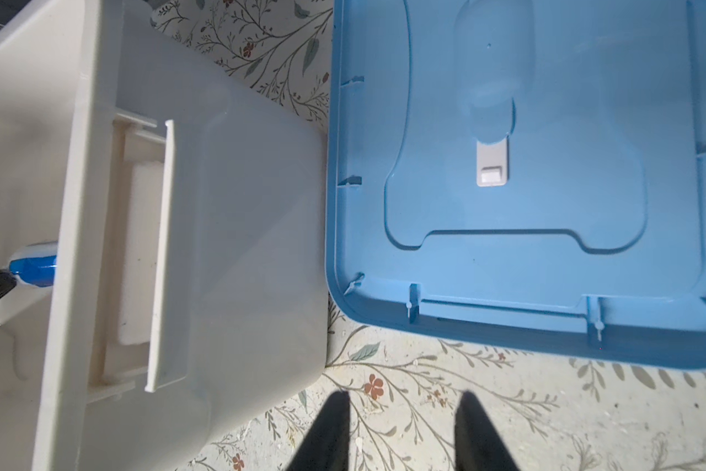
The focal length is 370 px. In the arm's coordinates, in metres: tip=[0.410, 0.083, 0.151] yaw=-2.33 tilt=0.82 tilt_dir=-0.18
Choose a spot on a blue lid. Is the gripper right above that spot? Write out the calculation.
Blue lid: at (551, 106)
Where the gripper would land: (515, 338)
Gap right in the picture ≈ 0.027 m
Gap up in the picture ≈ 0.121 m
Picture right, in the arm's axes = (cos(yaw), sin(yaw)) = (cos(-2.33), sin(-2.33)) = (-0.688, -0.725)
Picture up, in the arm's axes = (-sin(yaw), cos(yaw)) = (0.725, -0.688)
Move = gap right · picture right + gap up · picture up = 0.027 · (-0.688, -0.725) + 0.121 · (0.725, -0.688) = (0.069, -0.103) m
Goal = tip + move = (0.410, 0.083) + (0.069, -0.103) = (0.479, -0.020) m
Distance to move = √(0.069² + (-0.103)²) = 0.124 m
Lined up (within 0.02 m)? 0.124 ≥ 0.02, so no
